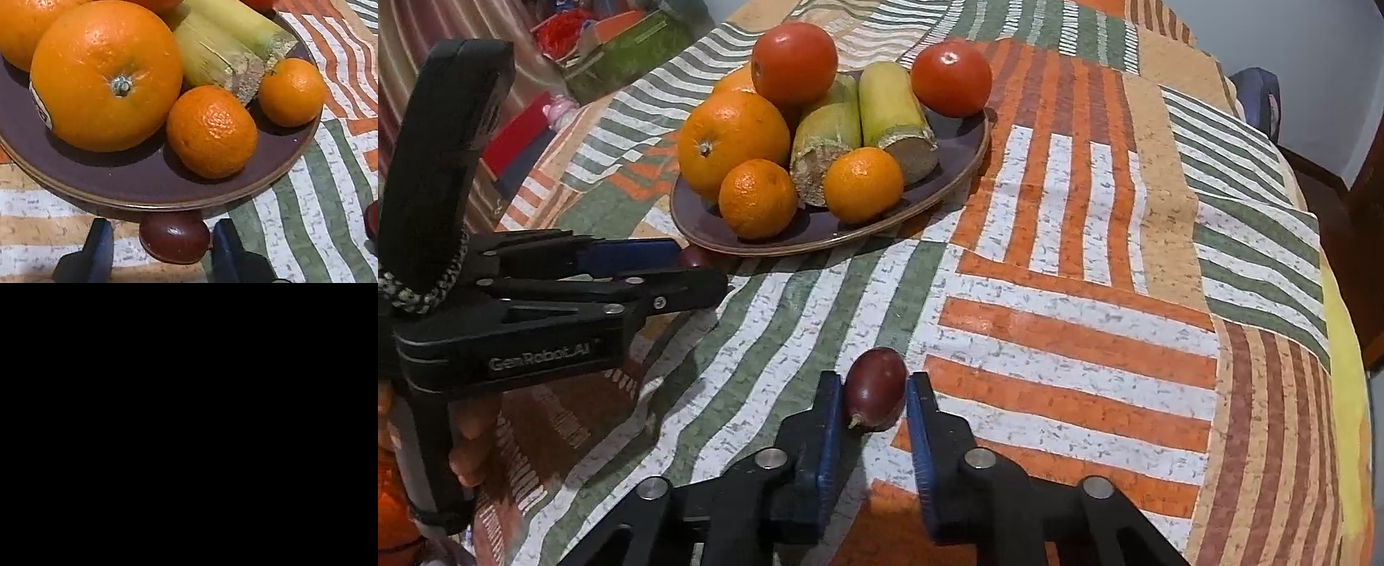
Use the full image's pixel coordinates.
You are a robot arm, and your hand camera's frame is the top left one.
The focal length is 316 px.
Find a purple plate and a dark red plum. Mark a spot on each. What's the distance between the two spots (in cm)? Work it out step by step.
Purple plate: at (113, 176), depth: about 13.0 cm
Dark red plum: at (175, 243), depth: about 11.2 cm
Gap in the image plane: about 3.4 cm
Depth gap = 13.0 - 11.2 = 1.8 cm
Straight-line distance = sqrt(gap in the image plane^2 + depth gap^2) = sqrt(3.4^2 + 1.8^2) = 3.8 cm
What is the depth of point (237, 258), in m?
0.092
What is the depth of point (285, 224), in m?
0.131
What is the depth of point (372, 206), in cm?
13.2
